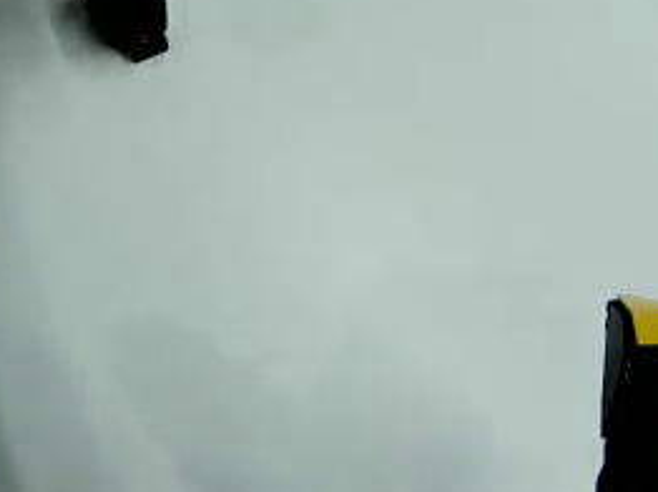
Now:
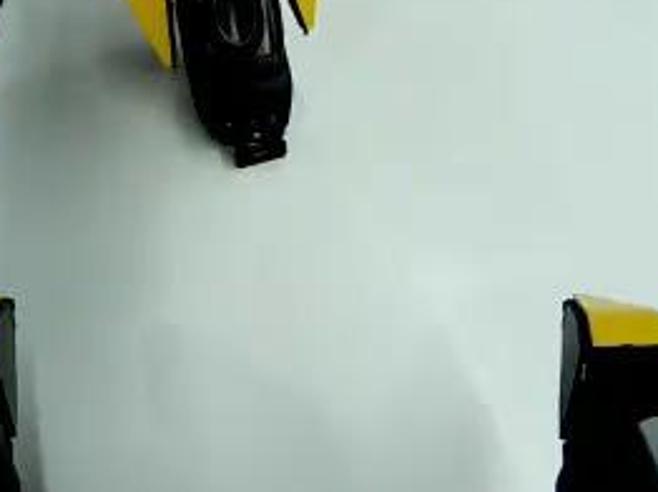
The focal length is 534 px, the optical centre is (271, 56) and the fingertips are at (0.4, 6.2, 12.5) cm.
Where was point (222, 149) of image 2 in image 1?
[120, 67]
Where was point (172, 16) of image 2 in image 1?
out of view
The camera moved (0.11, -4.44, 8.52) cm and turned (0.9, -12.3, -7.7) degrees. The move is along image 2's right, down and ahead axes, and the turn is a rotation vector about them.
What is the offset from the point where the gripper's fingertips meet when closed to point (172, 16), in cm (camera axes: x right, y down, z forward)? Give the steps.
Same point in image 1: out of view, so can't triangulate
Depth ≈ 23.9 cm
Right of the camera = (x - centre x) × depth / focal length = (172 - 271) × 23.9 / 534 = -4.4 cm
Down from the camera = (y - centre y) × depth / focal length = (16 - 56) × 23.9 / 534 = -1.8 cm
Offset = (right, down, depth) - fingertips = (-4.4, -1.8, 23.9) - (0.4, 6.2, 12.5) = (-4.8, -8.0, 11.4) cm
If I closed now, would that point be between the fingertips? no
